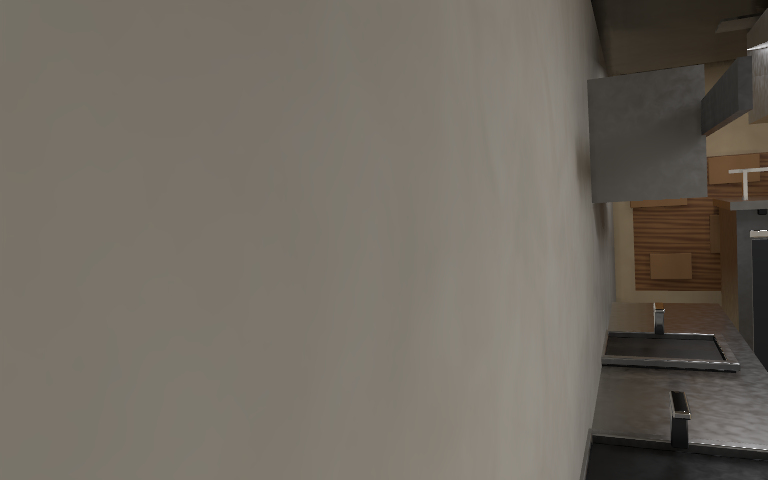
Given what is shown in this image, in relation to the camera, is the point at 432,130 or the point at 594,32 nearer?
the point at 432,130

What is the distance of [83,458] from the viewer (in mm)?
229

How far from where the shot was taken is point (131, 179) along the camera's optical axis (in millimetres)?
255

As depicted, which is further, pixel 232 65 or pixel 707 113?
pixel 707 113

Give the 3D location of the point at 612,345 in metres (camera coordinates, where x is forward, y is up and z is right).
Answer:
(3.840, -0.706, 1.530)

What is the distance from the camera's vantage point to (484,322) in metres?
0.84

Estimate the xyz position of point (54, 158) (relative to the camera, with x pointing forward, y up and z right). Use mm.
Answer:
(221, 31, -127)

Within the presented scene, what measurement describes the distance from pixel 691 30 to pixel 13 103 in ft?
17.29

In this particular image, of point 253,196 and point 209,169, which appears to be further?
point 253,196

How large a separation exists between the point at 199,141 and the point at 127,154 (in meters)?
0.05

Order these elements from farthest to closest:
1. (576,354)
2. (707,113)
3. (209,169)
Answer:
(707,113), (576,354), (209,169)

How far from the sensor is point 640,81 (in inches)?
116.77

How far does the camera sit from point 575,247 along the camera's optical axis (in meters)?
2.17

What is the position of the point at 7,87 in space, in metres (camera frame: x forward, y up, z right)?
(0.206, 0.055, -0.135)

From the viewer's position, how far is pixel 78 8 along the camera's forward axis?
0.765ft

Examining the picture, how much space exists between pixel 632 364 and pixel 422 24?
3.25 metres

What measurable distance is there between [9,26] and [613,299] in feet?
19.52

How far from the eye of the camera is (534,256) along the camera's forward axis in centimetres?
127.4

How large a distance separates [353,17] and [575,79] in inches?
85.07

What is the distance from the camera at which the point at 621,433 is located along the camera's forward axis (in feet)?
7.81

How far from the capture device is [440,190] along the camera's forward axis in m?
0.67

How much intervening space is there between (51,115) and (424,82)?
45.7 centimetres

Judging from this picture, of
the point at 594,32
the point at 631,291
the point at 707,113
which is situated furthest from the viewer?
the point at 631,291
